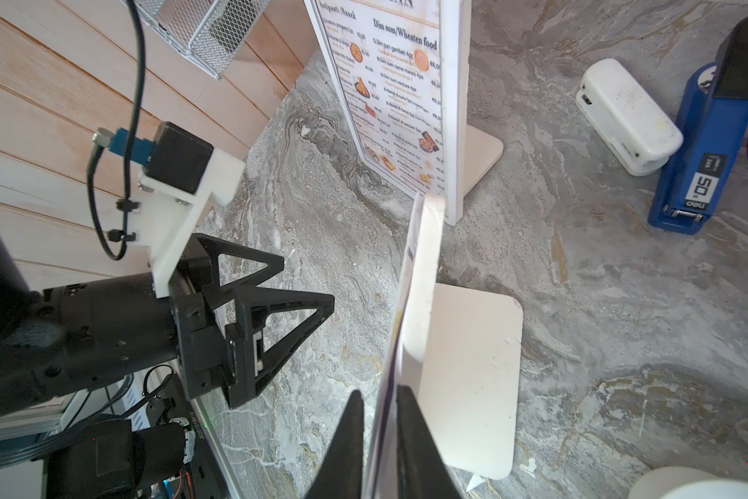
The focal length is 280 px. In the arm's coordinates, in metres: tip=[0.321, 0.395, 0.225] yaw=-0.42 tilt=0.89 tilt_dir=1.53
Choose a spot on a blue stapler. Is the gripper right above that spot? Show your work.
Blue stapler: pixel (713, 156)
Going straight down, the gripper lands at: (384, 405)
Error right in the image ≈ 0.194 m
Error up in the image ≈ 0.147 m
Image right, in the arm's axes = (cos(yaw), sin(yaw)) = (cos(-0.42), sin(-0.42)) = (0.913, -0.408)
Image up, in the arm's axes = (-sin(yaw), cos(yaw)) = (0.408, 0.913)
Move = error right * image right + error up * image up = 0.194 * (0.913, -0.408) + 0.147 * (0.408, 0.913) = (0.237, 0.055) m
Target = tip + move = (0.321, 0.395) + (0.237, 0.055) = (0.558, 0.450) m
Length of the move = sqrt(0.237^2 + 0.055^2) = 0.243 m
Lined up (within 0.02 m)? 0.243 >= 0.02, so no
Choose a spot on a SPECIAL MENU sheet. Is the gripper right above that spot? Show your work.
SPECIAL MENU sheet: pixel (383, 35)
Going straight down, the gripper lands at: (384, 405)
Error right in the image ≈ -0.016 m
Error up in the image ≈ 0.212 m
Image right, in the arm's axes = (cos(yaw), sin(yaw)) = (cos(-0.42), sin(-0.42)) = (0.913, -0.408)
Image up, in the arm's axes = (-sin(yaw), cos(yaw)) = (0.408, 0.913)
Move = error right * image right + error up * image up = -0.016 * (0.913, -0.408) + 0.212 * (0.408, 0.913) = (0.072, 0.200) m
Target = tip + move = (0.321, 0.395) + (0.072, 0.200) = (0.393, 0.595) m
Length of the move = sqrt(0.072^2 + 0.200^2) = 0.213 m
Lined up (within 0.02 m)? 0.213 >= 0.02, so no
